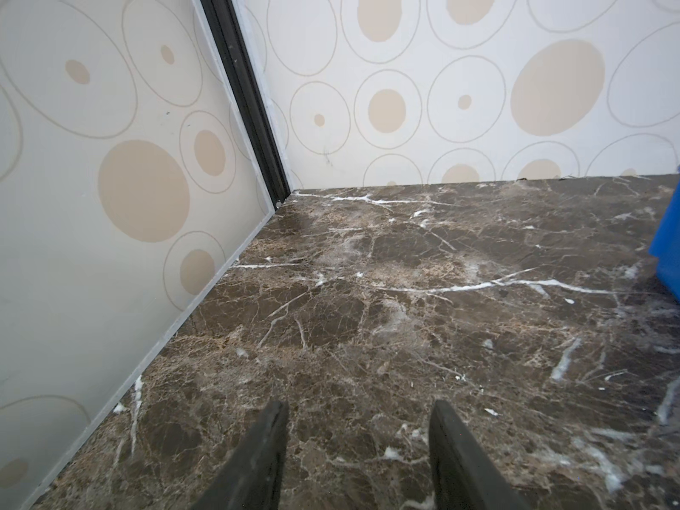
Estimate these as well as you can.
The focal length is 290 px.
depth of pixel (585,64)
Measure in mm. 337
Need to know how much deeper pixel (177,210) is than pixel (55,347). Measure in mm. 112
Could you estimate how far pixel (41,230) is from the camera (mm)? 254
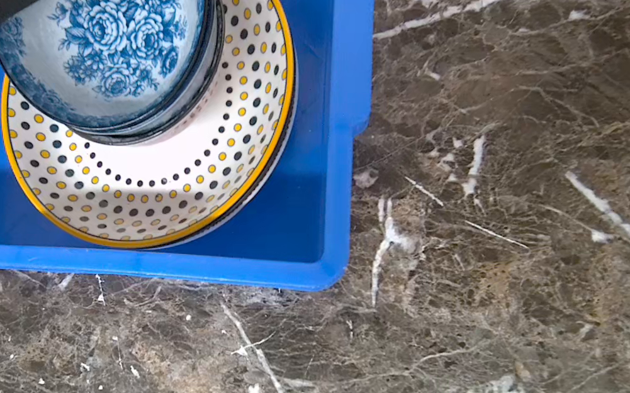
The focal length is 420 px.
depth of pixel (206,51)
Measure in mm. 222
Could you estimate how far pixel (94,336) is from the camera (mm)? 292
